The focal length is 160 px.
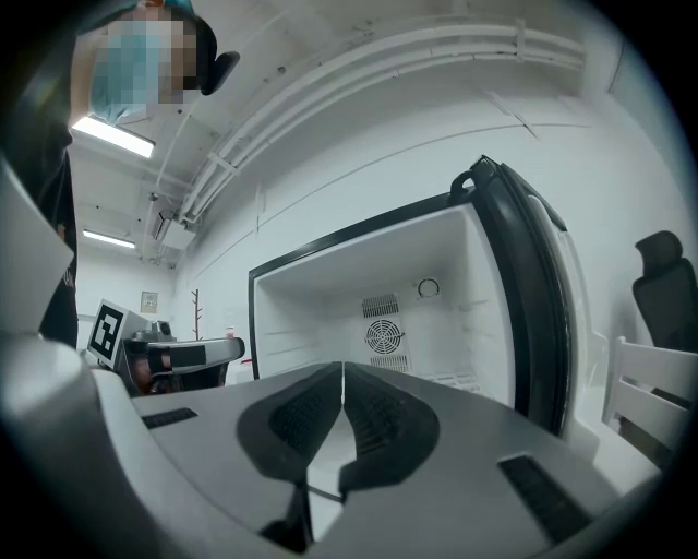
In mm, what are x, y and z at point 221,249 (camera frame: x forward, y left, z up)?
(1885, 1643, 418)

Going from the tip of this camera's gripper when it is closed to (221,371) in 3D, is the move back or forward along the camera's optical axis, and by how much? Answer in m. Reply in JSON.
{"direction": "forward", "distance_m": 0.054}

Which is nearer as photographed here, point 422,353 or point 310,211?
point 422,353

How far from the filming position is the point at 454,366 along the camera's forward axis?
28.9 centimetres

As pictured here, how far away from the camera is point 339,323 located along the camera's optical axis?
43.5 cm

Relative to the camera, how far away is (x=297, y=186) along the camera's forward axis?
1.380 m

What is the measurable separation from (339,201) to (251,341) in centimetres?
108.2

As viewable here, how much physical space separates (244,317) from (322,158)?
1.533 m

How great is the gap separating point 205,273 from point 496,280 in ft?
9.827

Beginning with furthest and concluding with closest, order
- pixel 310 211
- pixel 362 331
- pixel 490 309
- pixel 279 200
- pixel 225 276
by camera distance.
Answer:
pixel 225 276, pixel 279 200, pixel 310 211, pixel 362 331, pixel 490 309

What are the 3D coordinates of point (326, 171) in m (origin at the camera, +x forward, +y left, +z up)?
(1.236, 0.152, 0.918)

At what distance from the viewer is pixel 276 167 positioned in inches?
64.57

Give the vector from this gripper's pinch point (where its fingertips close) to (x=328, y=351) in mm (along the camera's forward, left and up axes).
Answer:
(328, 37, -143)

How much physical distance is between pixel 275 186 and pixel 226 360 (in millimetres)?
1901

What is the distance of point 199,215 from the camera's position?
1.857 metres

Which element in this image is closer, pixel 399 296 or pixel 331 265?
pixel 331 265

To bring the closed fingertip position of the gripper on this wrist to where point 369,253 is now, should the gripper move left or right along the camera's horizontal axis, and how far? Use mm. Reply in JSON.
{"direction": "right", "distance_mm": 44}

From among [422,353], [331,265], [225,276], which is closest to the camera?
[331,265]

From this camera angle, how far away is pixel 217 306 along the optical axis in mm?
1694

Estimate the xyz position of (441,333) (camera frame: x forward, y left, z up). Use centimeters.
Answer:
(31.6, -20.8, -11.4)

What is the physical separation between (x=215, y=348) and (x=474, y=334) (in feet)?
1.115

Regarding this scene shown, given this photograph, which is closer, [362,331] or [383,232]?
[383,232]

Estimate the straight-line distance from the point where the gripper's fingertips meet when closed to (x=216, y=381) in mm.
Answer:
176

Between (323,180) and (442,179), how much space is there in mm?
899

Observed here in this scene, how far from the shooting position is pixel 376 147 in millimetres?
1047

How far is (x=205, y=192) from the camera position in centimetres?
157.1

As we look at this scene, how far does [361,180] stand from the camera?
1.055 meters
